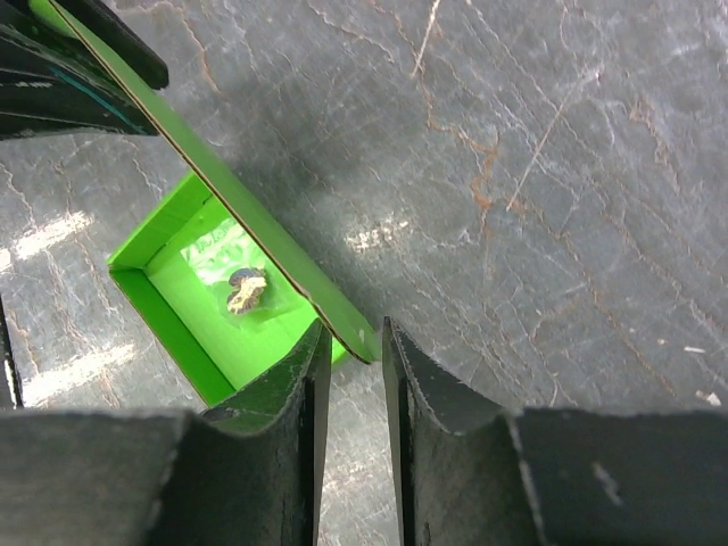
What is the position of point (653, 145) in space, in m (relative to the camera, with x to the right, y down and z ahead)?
(0.138, -0.061, 0.208)

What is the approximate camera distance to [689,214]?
201 mm

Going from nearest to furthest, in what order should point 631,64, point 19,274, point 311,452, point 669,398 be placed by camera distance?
1. point 311,452
2. point 669,398
3. point 631,64
4. point 19,274

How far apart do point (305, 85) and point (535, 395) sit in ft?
0.67

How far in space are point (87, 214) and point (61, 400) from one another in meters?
0.11

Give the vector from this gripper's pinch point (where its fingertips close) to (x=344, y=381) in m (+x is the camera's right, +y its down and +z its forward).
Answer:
(-0.007, 0.037, 0.078)

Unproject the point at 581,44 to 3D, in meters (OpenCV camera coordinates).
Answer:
(0.110, -0.115, 0.221)

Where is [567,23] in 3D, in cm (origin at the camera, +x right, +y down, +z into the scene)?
(10.4, -12.7, 22.4)

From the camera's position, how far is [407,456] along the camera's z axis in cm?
7.4

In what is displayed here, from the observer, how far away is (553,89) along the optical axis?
221mm

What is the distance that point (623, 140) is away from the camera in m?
0.21

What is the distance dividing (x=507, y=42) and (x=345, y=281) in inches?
5.92

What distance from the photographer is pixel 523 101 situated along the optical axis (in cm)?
22.4

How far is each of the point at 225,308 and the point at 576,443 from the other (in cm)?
23.0

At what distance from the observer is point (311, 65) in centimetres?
25.3

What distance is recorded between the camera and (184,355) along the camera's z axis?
0.23 m

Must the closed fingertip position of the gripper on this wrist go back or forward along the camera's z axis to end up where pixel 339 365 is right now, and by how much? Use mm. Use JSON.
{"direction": "forward", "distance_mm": 77}

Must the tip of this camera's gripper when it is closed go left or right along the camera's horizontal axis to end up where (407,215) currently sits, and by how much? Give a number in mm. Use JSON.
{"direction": "right", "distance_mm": 26}

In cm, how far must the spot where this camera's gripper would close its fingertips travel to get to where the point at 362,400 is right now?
8.8

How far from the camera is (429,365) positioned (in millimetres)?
102

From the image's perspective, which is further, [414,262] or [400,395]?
[414,262]

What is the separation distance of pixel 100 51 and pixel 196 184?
9.8 cm

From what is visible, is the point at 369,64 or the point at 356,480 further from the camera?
the point at 369,64

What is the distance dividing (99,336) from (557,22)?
0.31 m

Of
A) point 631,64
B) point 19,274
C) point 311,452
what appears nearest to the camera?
point 311,452

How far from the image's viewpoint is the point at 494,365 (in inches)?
8.36

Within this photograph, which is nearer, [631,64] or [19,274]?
[631,64]
